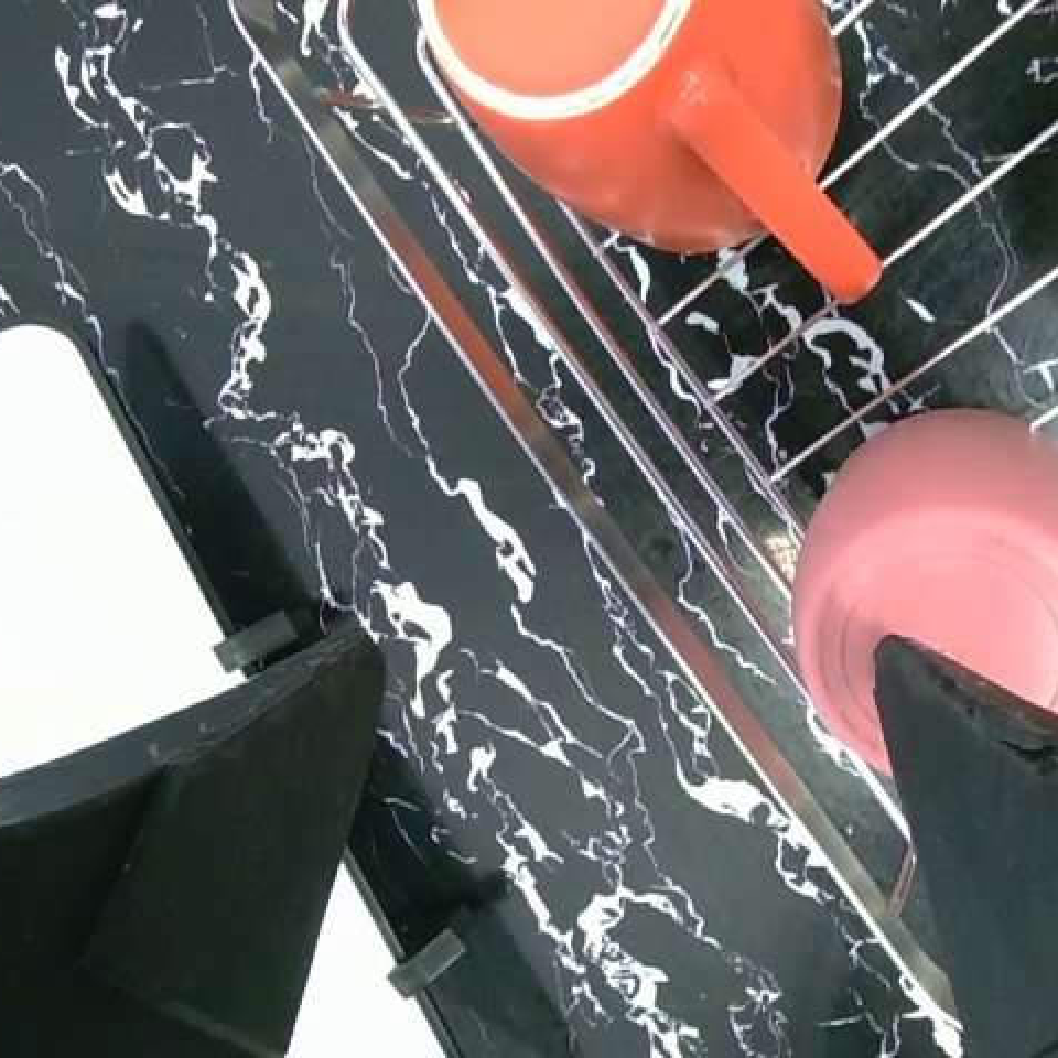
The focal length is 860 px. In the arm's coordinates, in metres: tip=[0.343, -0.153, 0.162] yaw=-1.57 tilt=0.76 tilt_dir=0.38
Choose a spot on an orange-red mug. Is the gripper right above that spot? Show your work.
Orange-red mug: at (677, 120)
Spot straight below the gripper: (782, 523)
Offset right in the picture ~ -0.002 m
Offset up in the picture ~ 0.094 m
Picture right, in the arm's axes = (cos(yaw), sin(yaw)) = (cos(-1.57), sin(-1.57)) = (0.001, -1.000)
Picture up, in the arm's axes = (-sin(yaw), cos(yaw)) = (1.000, 0.001)
Move = offset right * picture right + offset up * picture up = -0.002 * (0.001, -1.000) + 0.094 * (1.000, 0.001) = (0.094, 0.002) m
New position = tip + move = (0.343, -0.153) + (0.094, 0.002) = (0.437, -0.151) m
Length of the move = sqrt(0.094**2 + 0.002**2) = 0.094 m
Lined up (within 0.02 m)? 0.094 >= 0.02, so no
